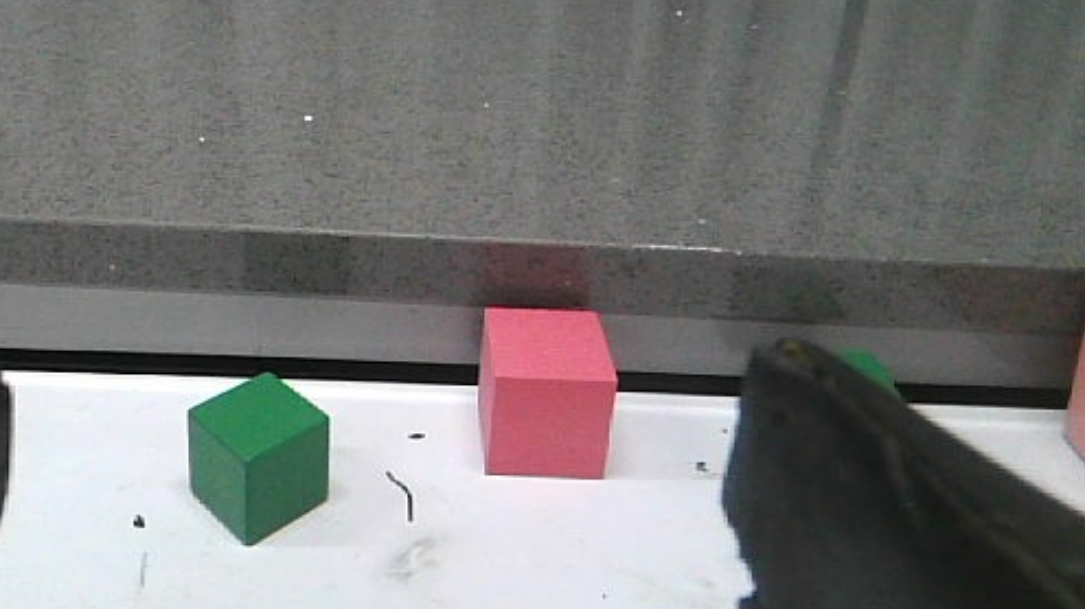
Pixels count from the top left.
A point one quarter of the way from the pink cube at (x=549, y=380) toward the green cube at (x=261, y=439) lies on which side of the pink cube at (x=549, y=380), left or right?
A) right B) left
=> B) left
Going sideways from the left border of the picture to the pink cube at (x=549, y=380), would the path cross the green cube at (x=261, y=439)'s horizontal position?
A) yes B) no
=> A) yes
